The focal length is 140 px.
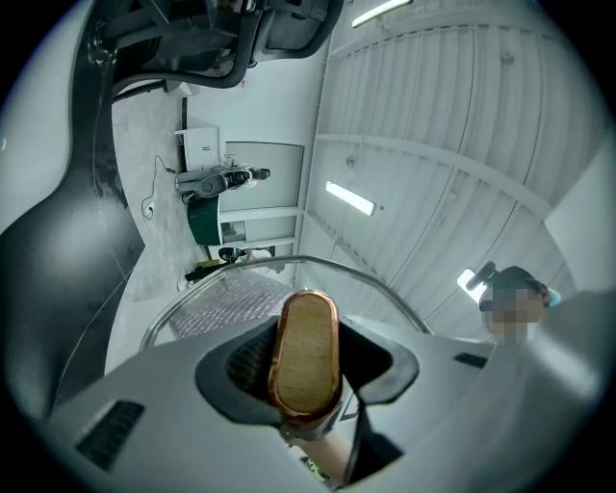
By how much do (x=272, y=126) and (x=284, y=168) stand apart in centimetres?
100.7

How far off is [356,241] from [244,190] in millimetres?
2726

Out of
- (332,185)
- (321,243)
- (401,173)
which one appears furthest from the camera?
(321,243)

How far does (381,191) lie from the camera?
1999mm

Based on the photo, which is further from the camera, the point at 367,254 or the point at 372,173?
the point at 367,254

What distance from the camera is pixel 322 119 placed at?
266.9 centimetres

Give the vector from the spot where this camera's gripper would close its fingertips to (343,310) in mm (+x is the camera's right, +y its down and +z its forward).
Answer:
(836, 1609, 3249)

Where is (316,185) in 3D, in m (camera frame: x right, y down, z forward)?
(0.182, -1.492, 3.563)

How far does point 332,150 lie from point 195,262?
3.67 metres

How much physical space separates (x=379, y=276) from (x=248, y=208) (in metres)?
3.27

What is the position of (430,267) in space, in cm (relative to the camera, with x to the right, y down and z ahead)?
(153.2, 29.9, 150.5)

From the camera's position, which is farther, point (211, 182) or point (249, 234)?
point (249, 234)

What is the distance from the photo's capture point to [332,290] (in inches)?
144.01

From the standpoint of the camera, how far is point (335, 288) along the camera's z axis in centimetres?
352.3

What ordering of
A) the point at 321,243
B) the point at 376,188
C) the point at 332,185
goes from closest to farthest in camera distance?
the point at 376,188, the point at 332,185, the point at 321,243

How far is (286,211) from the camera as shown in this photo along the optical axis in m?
3.85

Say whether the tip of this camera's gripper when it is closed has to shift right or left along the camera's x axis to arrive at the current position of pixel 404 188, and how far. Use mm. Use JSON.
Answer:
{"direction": "right", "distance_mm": 1267}

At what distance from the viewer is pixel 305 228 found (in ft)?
14.24

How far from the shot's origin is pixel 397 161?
1664 millimetres

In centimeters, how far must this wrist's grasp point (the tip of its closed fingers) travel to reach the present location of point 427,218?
200.4

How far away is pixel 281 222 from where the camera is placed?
408.9cm

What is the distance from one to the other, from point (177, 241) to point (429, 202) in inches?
137.51

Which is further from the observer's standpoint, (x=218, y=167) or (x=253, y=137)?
(x=253, y=137)

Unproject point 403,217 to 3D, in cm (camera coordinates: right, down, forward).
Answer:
(128.8, -36.0, 175.8)

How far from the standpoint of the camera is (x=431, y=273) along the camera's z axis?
149.9cm

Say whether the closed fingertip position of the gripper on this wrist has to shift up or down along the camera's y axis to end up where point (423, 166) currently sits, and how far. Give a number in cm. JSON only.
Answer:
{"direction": "up", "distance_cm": 99.1}

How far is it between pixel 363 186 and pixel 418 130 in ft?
3.92
